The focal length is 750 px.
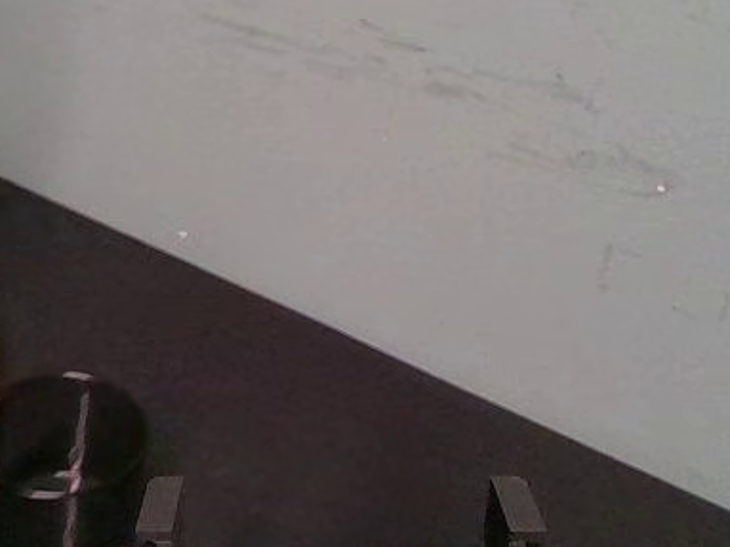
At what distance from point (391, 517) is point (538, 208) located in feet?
0.582

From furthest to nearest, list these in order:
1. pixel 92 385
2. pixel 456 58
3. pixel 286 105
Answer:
pixel 286 105 > pixel 456 58 > pixel 92 385

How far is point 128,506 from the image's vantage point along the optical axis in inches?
10.61

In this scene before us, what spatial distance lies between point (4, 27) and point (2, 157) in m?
0.095

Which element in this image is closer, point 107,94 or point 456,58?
point 456,58

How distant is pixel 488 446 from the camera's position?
1.377 feet

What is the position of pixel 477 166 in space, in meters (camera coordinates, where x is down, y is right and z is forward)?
(-0.058, 0.060, 0.411)

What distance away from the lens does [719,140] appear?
366 millimetres

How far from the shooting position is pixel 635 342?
41.8 cm

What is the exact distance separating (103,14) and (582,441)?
15.32 inches

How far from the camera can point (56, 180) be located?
20.42 inches

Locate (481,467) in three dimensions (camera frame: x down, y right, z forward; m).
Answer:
(0.103, 0.061, 0.403)

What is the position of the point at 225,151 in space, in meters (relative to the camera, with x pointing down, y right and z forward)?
(-0.076, -0.087, 0.461)

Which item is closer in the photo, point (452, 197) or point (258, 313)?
point (452, 197)

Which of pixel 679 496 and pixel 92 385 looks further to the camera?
pixel 679 496

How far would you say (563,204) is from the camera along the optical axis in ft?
1.321

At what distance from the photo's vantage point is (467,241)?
42.8cm

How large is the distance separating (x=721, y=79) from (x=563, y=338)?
156 millimetres

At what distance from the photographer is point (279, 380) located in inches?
16.70

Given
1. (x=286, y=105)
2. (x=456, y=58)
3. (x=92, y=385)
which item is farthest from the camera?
(x=286, y=105)

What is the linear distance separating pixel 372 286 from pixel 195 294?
0.114 m

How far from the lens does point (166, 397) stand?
1.277 feet

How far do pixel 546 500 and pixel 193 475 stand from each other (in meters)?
0.181
